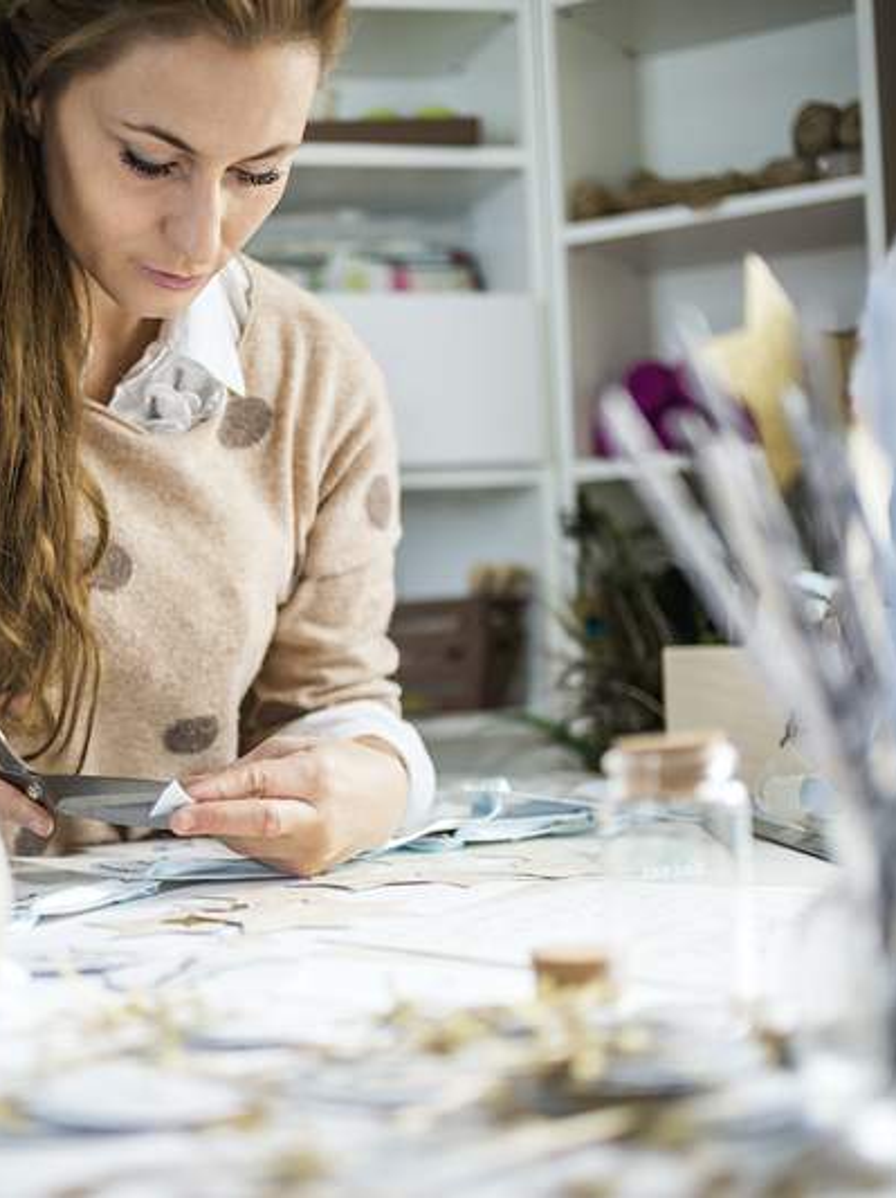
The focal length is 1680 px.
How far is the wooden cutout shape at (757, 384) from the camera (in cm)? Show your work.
Endpoints: (749, 254), (786, 488)
Actual span ≈ 9.3 cm
Apparent span = √((786 − 749)² + (488 − 254)²) = 237 px
Distance = focal length × actual span ÷ apparent span = 1680 × 9.3 ÷ 237 = 65.9 cm
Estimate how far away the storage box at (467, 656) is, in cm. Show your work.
Endpoints: (391, 637), (527, 637)
Actual span ≈ 20.5 cm
Apparent span = 527 − 391 = 136 px
Distance = focal length × actual span ÷ apparent span = 1680 × 20.5 ÷ 136 = 253.2 cm
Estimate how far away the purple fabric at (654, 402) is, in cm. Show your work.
Endpoints: (681, 366), (596, 455)
Actual span ≈ 18.2 cm
Apparent span = √((681 − 596)² + (455 − 366)²) = 123 px
Distance = focal length × actual span ÷ apparent span = 1680 × 18.2 ÷ 123 = 248.6 cm
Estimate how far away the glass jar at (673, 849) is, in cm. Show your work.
Endpoints: (717, 732), (734, 1012)
Actual span ≈ 12.3 cm
Apparent span = √((734 − 717)² + (1012 − 732)²) = 281 px
Distance = focal length × actual span ÷ apparent span = 1680 × 12.3 ÷ 281 = 73.5 cm
